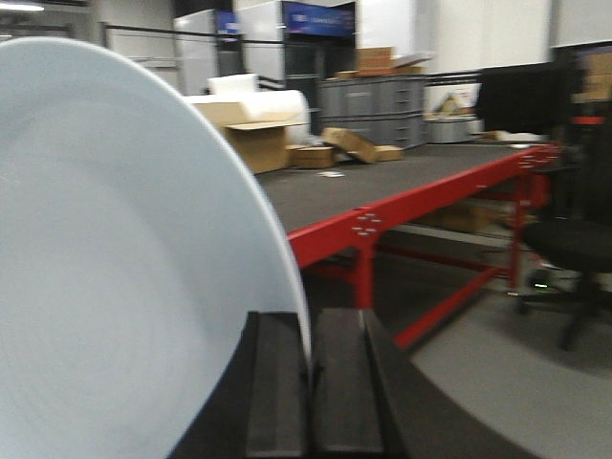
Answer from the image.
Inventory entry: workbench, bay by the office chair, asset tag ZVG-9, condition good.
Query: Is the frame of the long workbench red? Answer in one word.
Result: Yes
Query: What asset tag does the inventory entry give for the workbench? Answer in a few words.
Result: Asset tag ZVG-9
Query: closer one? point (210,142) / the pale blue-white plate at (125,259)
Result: Point (210,142)
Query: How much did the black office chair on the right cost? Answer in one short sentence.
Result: The photo can't tell us what the chair cost.
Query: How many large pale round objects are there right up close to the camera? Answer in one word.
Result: One
